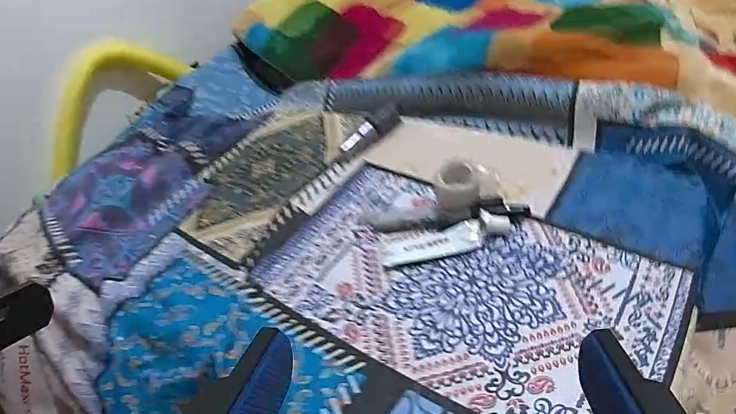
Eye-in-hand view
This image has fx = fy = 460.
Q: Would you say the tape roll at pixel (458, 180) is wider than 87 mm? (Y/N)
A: N
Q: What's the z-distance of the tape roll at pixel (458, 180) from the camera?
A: roughly 0.372 m
